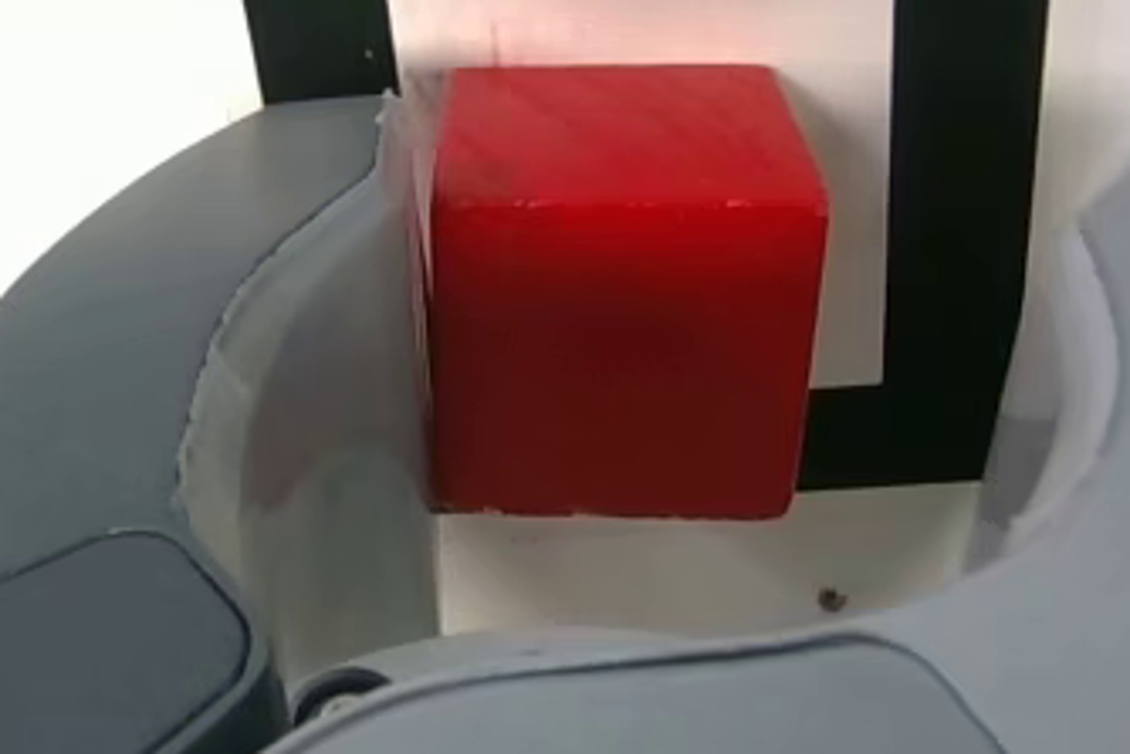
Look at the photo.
To pick up the red cube near (630, 214), how wide is it across? Answer in millimeters. Digits only.
Answer:
38
Give the depth of the red cube near (630, 214) relative to the camera. Answer in millimeters. Digits only.
Answer:
128
